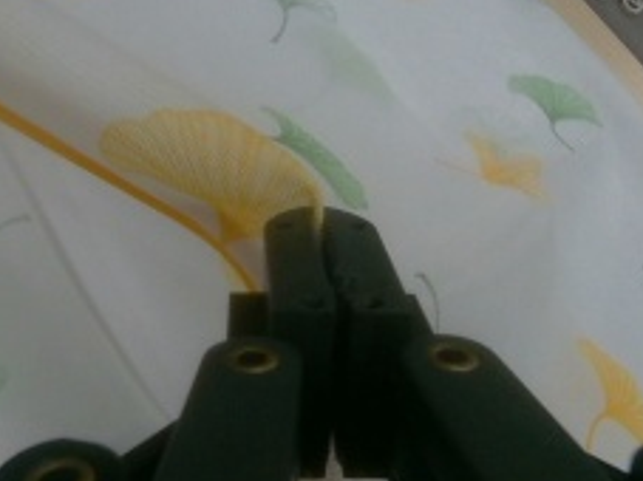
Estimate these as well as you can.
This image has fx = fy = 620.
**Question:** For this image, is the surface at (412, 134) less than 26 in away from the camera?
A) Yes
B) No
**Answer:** A

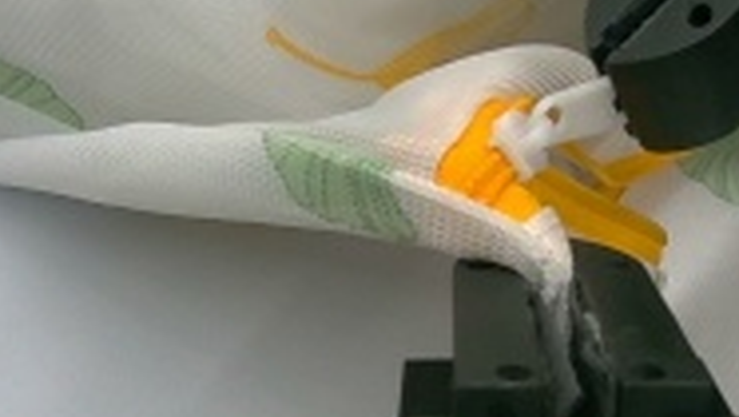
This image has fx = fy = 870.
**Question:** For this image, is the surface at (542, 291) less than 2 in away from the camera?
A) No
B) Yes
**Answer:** A

